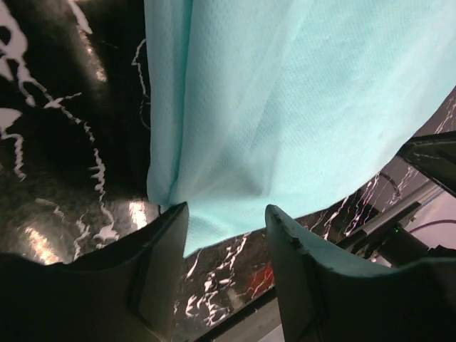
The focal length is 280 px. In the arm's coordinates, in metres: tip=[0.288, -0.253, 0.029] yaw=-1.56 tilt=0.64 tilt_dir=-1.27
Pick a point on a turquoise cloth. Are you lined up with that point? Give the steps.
Turquoise cloth: pixel (286, 100)
Where the gripper would land if lowered vertically: (222, 207)
Error right in the image: about 0.029 m
Error up in the image: about 0.057 m
Image right, in the arm's axes = (cos(yaw), sin(yaw)) = (cos(-1.56), sin(-1.56)) = (0.011, -1.000)
Image up, in the arm's axes = (-sin(yaw), cos(yaw)) = (1.000, 0.011)
Move = error right * image right + error up * image up = 0.029 * (0.011, -1.000) + 0.057 * (1.000, 0.011) = (0.057, -0.028) m
Goal = tip + move = (0.288, -0.253) + (0.057, -0.028) = (0.345, -0.281) m
Distance to move = sqrt(0.057^2 + (-0.028)^2) = 0.064 m
Lined up (within 0.02 m)? 0.064 >= 0.02, so no
